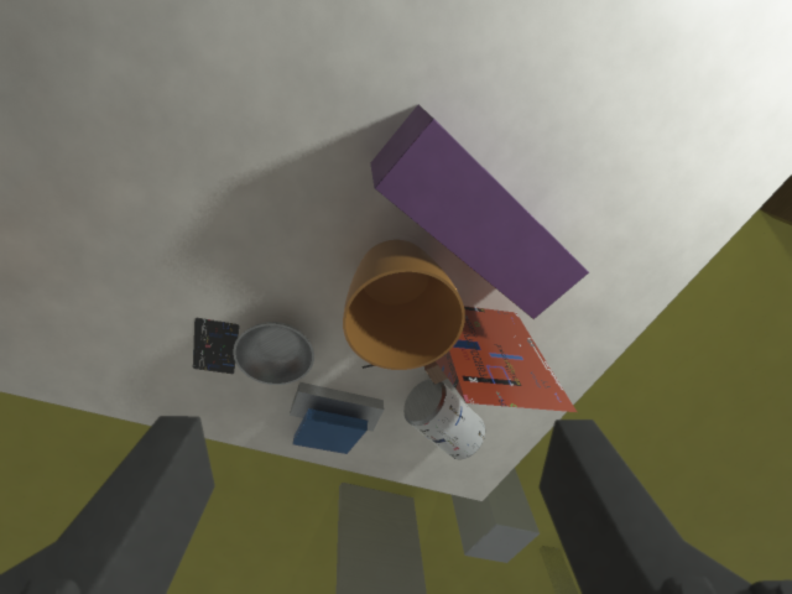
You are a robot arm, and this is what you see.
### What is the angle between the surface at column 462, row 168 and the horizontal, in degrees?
0 deg

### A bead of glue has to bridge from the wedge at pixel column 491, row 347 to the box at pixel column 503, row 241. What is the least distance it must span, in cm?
5 cm

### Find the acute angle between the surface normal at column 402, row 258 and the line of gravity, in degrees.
83 deg

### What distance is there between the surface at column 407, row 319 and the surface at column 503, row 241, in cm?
16 cm

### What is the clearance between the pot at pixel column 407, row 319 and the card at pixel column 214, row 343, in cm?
16 cm

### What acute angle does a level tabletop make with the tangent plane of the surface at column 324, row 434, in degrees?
18 deg

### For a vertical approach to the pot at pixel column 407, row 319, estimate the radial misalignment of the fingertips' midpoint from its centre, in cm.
16 cm

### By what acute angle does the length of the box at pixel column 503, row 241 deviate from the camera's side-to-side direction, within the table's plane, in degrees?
41 deg

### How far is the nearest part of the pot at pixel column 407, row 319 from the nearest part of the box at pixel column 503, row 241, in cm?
2 cm

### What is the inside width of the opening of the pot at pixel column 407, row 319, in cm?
12 cm

